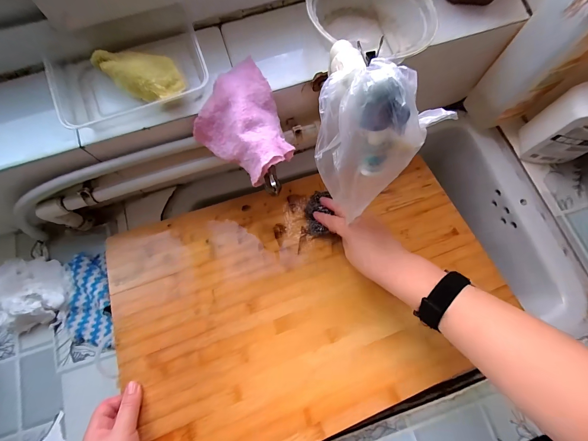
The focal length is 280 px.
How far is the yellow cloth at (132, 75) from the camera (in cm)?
33.7
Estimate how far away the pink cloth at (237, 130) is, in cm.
34.8
